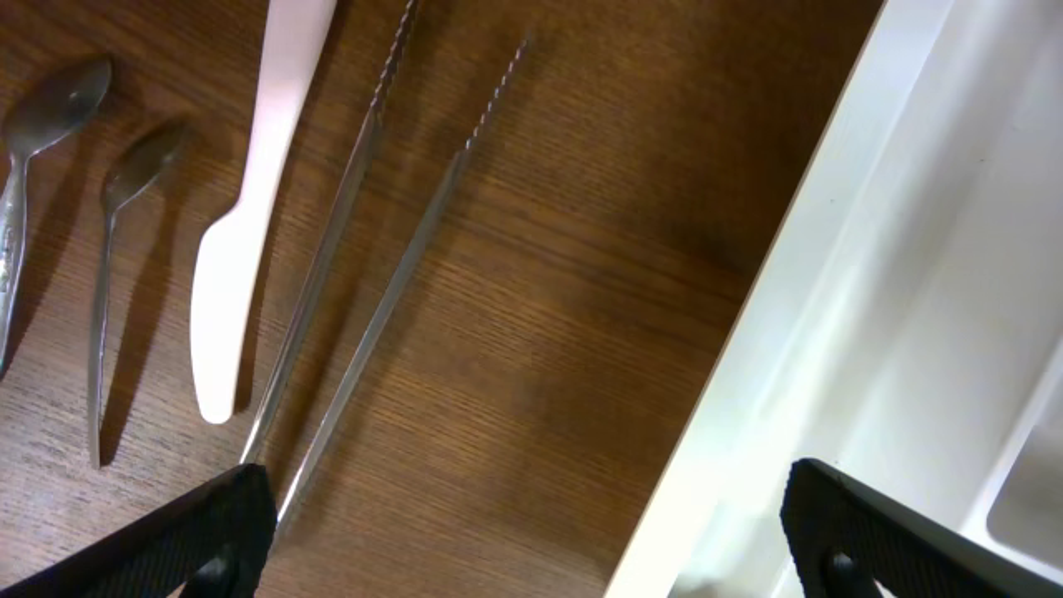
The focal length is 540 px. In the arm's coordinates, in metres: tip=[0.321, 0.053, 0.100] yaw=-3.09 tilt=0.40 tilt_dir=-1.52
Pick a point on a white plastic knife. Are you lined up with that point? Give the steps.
White plastic knife: at (208, 326)
Where the gripper would land: (530, 373)
Offset right in the image: about -0.118 m
Offset up in the image: about 0.017 m
Image right, in the arm's axes = (cos(yaw), sin(yaw)) = (cos(-3.09), sin(-3.09)) = (-0.999, -0.052)
Image up, in the arm's axes = (-sin(yaw), cos(yaw)) = (0.052, -0.999)
Move = offset right * image right + offset up * image up = -0.118 * (-0.999, -0.052) + 0.017 * (0.052, -0.999) = (0.119, -0.011) m
New position = tip + move = (0.321, 0.053) + (0.119, -0.011) = (0.440, 0.042) m
Distance to move = sqrt(0.119^2 + (-0.011)^2) = 0.120 m
Lined up (within 0.02 m)? 0.120 >= 0.02, so no
